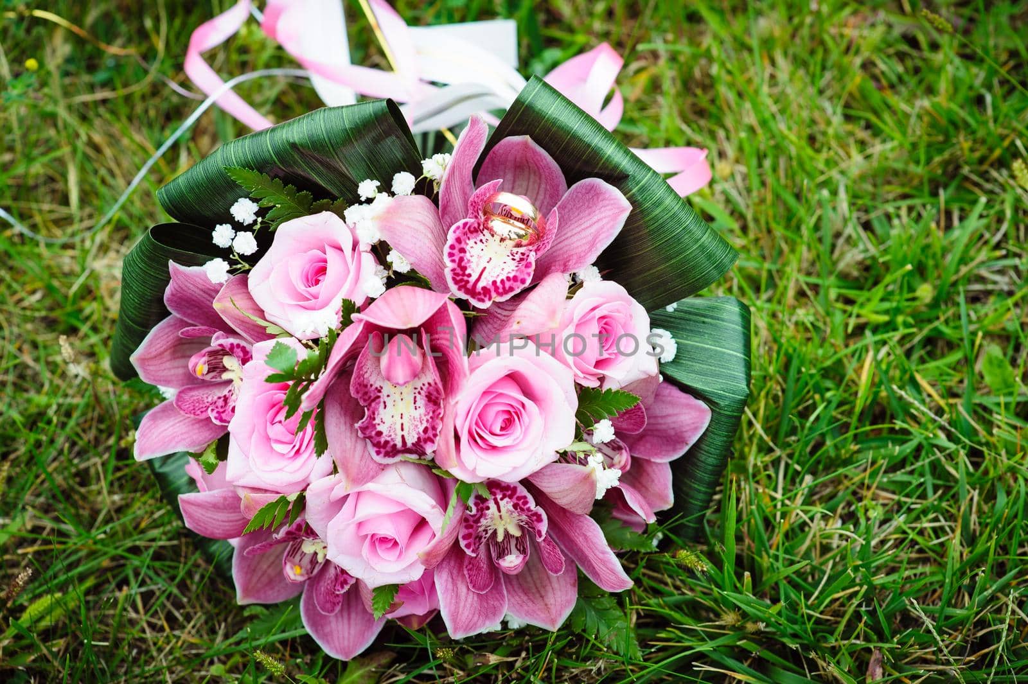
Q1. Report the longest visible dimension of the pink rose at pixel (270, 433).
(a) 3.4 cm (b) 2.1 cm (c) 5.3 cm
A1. c

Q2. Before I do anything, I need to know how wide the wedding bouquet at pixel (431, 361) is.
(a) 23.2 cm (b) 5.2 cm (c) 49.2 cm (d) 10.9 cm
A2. a

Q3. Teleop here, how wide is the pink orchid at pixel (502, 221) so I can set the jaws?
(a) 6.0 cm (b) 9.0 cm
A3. b

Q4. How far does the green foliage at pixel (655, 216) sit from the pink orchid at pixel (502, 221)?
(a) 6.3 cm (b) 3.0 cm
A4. a

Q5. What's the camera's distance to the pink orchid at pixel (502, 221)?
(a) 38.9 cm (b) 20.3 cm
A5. a

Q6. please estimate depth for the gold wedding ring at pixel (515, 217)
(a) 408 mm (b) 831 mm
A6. a

